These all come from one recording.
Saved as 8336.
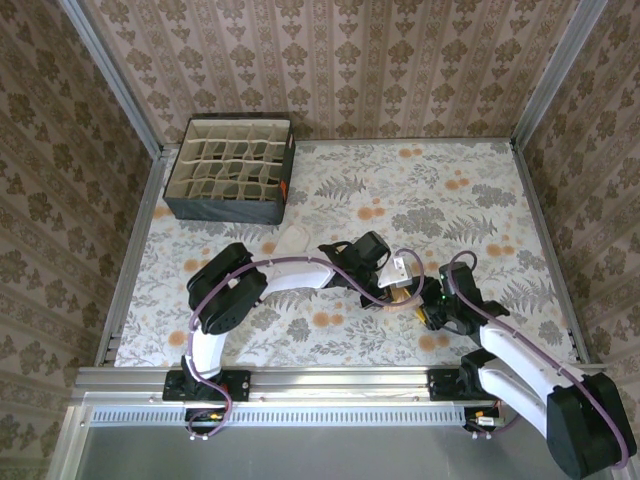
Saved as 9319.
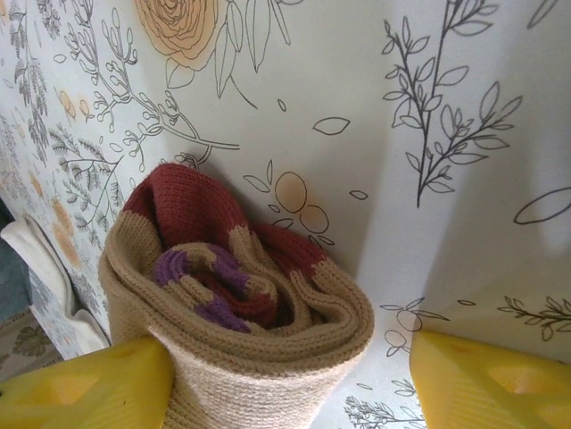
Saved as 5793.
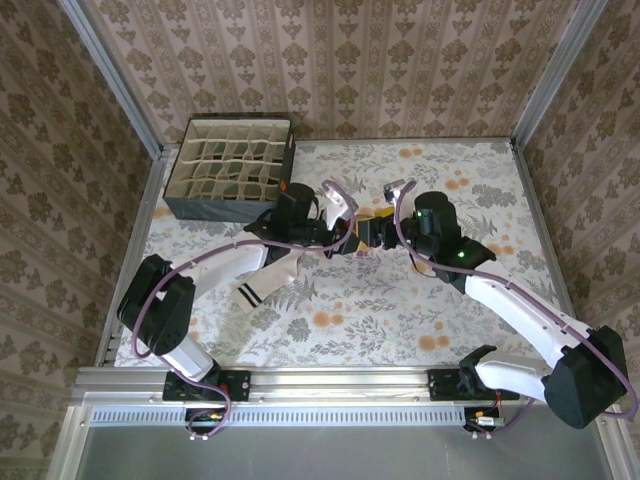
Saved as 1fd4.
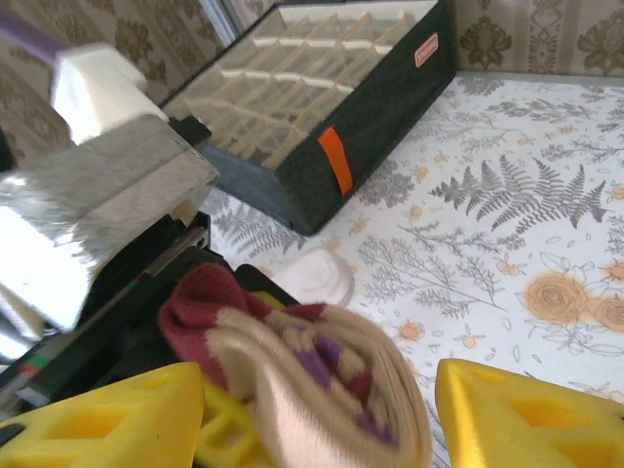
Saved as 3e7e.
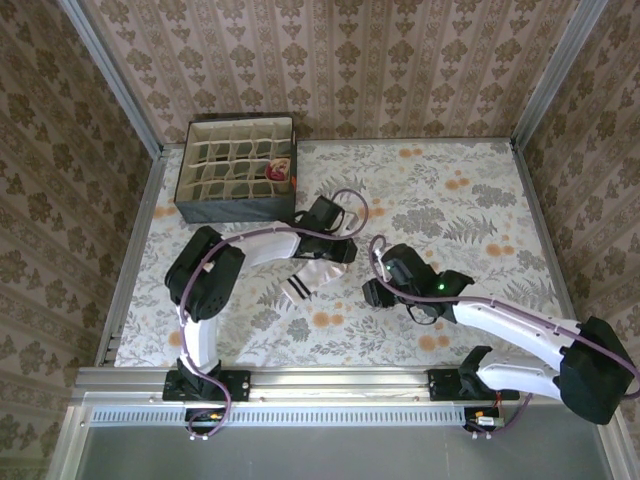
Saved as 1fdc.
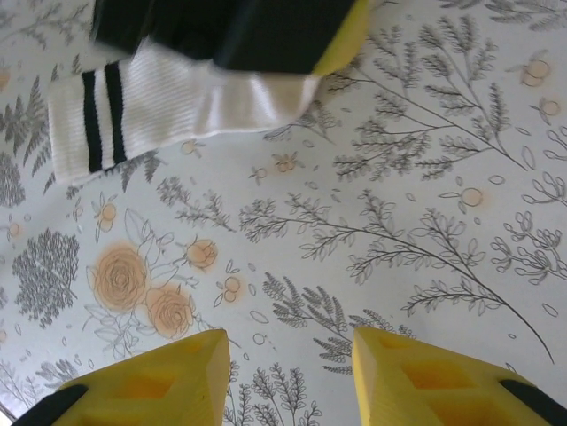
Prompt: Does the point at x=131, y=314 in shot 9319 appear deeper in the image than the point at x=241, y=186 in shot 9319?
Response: No

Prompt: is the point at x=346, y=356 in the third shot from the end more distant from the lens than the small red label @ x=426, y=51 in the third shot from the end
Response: No

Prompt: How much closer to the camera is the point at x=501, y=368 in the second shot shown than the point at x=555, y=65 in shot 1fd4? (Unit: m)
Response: 0.399

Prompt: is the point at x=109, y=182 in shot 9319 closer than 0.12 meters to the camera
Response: No

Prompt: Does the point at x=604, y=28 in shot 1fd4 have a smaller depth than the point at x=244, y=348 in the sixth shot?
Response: No

